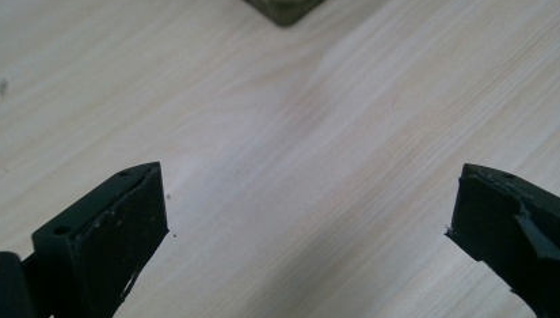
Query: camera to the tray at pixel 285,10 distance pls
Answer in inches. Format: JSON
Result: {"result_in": 7.9}
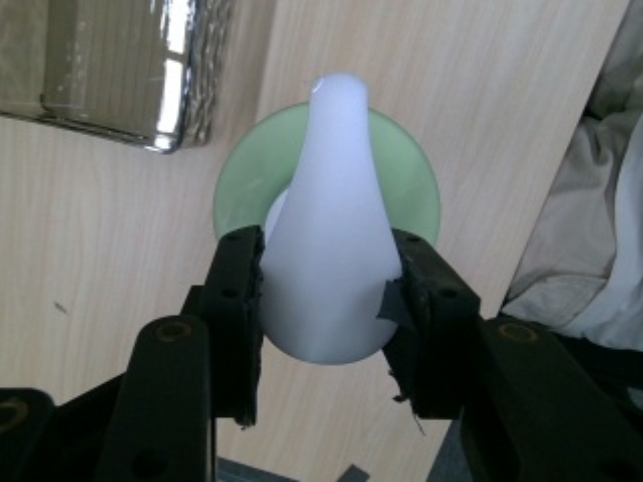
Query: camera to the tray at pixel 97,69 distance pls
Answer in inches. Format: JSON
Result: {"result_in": 13.3}
